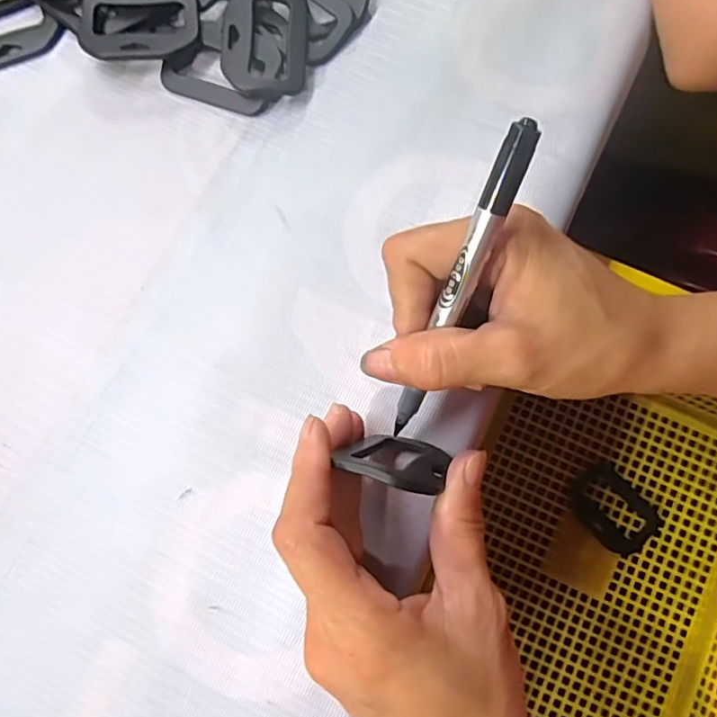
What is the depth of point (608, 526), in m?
0.400
